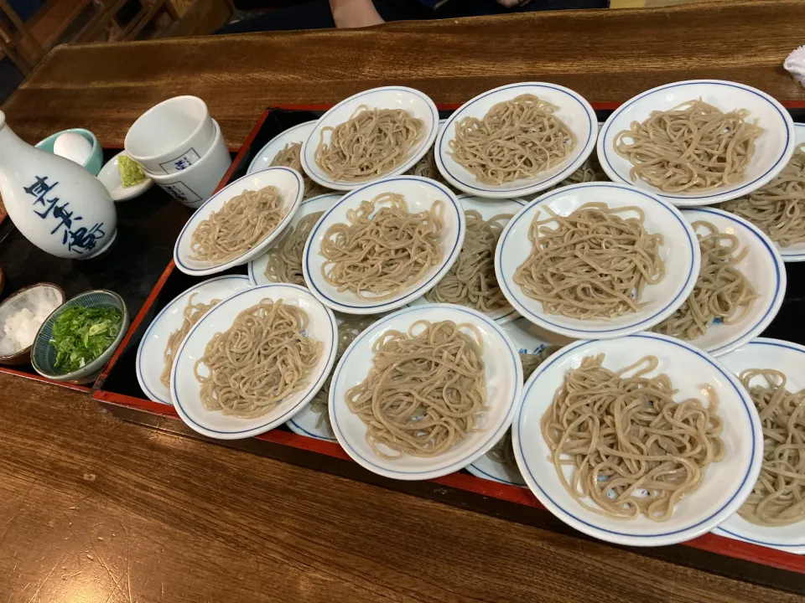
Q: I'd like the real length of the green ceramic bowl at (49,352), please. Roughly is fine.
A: 3 inches.
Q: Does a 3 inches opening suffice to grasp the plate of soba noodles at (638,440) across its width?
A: No.
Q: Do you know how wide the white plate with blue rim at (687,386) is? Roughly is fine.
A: 5 inches.
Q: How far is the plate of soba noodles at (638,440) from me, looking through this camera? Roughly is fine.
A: 13 inches.
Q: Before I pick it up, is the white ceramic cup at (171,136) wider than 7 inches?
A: No.
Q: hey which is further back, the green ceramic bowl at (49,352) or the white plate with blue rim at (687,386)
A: The green ceramic bowl.
